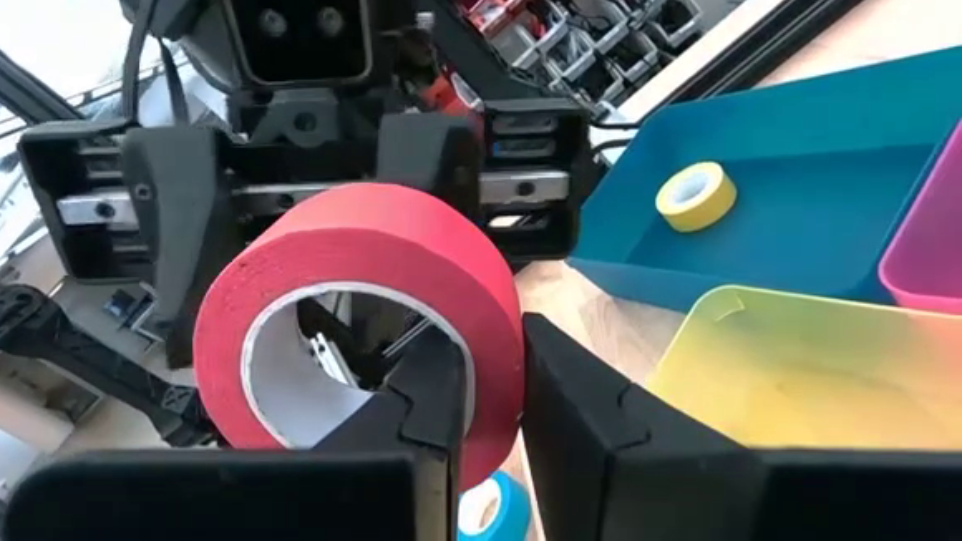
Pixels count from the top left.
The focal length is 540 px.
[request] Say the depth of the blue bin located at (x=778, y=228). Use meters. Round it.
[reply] 0.40 m
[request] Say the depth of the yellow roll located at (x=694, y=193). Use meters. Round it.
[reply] 0.45 m
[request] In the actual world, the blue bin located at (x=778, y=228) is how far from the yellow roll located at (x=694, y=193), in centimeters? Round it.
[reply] 7 cm
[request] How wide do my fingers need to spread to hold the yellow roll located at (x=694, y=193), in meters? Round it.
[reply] 0.06 m
